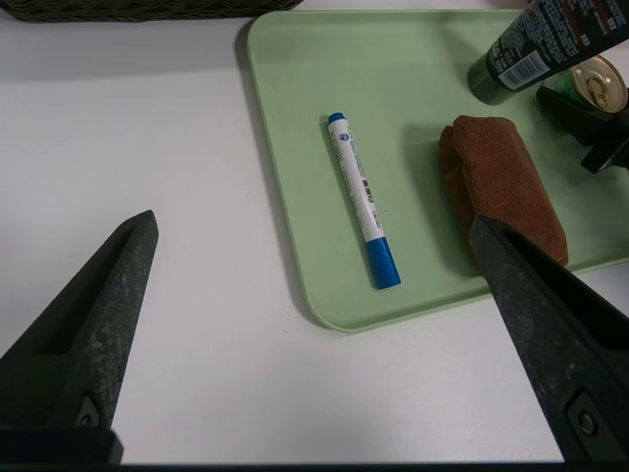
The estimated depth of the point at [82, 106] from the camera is 29.2cm.
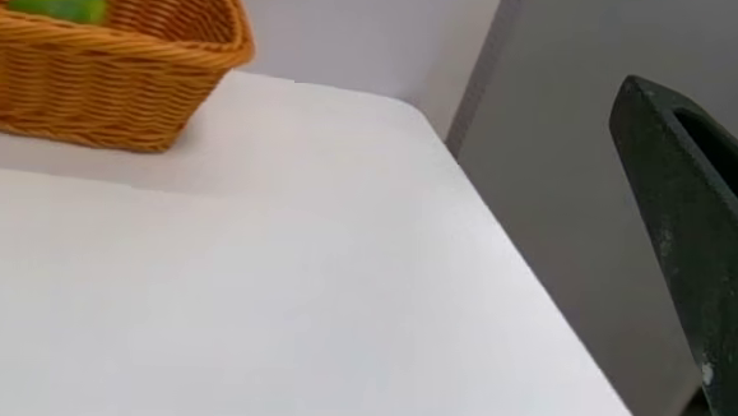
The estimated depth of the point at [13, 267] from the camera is 37.7cm.
